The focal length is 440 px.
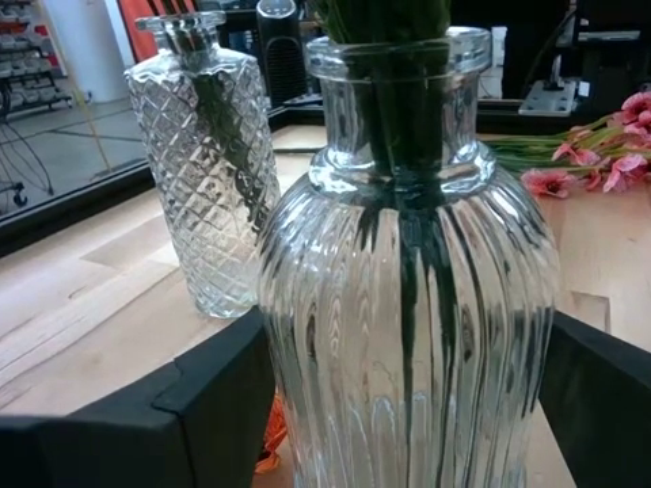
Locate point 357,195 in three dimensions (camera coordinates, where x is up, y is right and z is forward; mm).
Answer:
(8, 6, 74)

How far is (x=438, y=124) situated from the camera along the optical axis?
0.229 feet

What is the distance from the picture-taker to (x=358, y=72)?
0.220 feet

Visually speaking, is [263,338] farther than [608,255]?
No

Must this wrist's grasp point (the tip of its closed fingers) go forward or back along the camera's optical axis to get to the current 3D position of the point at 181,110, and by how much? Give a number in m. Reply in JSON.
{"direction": "forward", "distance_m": 0.068}

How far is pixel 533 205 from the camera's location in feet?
0.269

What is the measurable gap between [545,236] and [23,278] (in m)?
0.297

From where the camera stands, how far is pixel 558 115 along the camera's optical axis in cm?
42.1

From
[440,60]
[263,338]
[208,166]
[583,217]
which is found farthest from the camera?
[583,217]

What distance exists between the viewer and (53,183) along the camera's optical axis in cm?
297.5

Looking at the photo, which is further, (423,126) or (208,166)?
(208,166)

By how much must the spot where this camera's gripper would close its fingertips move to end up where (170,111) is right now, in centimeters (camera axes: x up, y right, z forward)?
(7.1, -8.0, 6.9)

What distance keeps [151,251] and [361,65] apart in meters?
0.254

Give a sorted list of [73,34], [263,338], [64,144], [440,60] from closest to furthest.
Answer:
1. [440,60]
2. [263,338]
3. [64,144]
4. [73,34]

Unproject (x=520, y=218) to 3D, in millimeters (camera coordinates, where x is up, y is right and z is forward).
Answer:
(5, 35, 76)

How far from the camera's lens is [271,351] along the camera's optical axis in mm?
93

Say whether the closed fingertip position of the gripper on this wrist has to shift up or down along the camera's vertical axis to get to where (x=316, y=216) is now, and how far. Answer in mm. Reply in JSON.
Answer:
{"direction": "up", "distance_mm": 25}

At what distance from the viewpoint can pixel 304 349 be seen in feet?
0.264

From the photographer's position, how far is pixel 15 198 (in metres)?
2.806

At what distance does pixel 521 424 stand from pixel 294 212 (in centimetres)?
6.5

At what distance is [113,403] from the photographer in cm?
6.4

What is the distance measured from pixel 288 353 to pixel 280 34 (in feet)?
1.768

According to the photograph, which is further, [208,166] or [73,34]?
[73,34]

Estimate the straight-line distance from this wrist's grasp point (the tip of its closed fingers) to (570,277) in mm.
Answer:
153

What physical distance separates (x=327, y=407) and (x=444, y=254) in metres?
0.038

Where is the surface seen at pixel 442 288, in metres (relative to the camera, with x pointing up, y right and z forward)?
(-0.007, 0.019, 0.070)

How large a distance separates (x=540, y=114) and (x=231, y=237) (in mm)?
368
